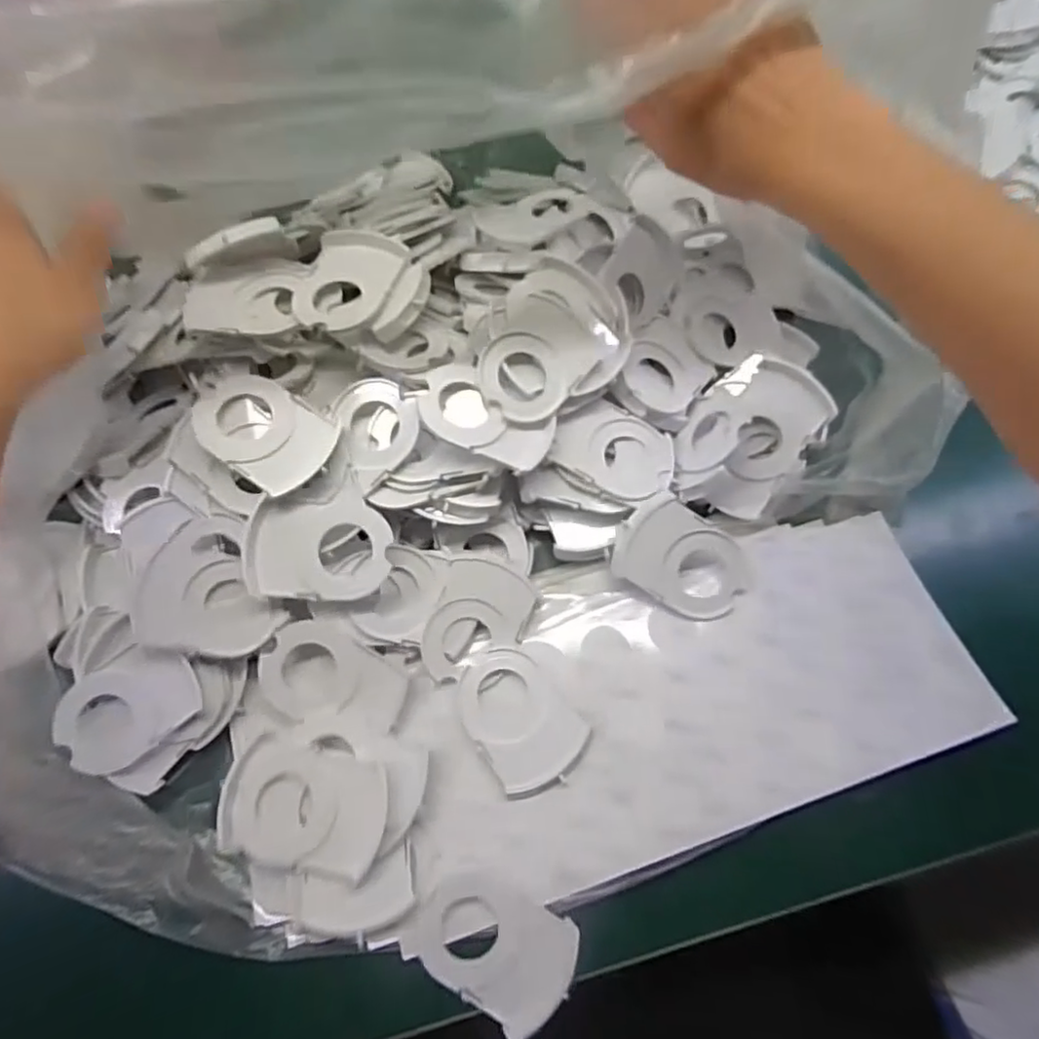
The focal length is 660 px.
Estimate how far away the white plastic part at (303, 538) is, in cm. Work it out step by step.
Opposite edges: (246, 542), (393, 541)
Actual size ≈ 8.2 cm
Size in the image = √((393 - 246)² + (542 - 541)²) = 147 px
Depth = focal length · actual size / size in the image = 660 · 8.2 / 147 = 36.8 cm
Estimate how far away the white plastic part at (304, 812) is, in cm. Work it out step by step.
Opposite edges: (224, 792), (385, 827)
Actual size ≈ 8.7 cm
Size in the image = √((385 - 224)² + (827 - 792)²) = 165 px
Depth = focal length · actual size / size in the image = 660 · 8.7 / 165 = 34.8 cm
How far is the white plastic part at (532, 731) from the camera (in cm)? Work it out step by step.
Opposite edges: (478, 656), (560, 778)
Actual size ≈ 8.3 cm
Size in the image = √((560 - 478)² + (778 - 656)²) = 147 px
Depth = focal length · actual size / size in the image = 660 · 8.3 / 147 = 37.3 cm
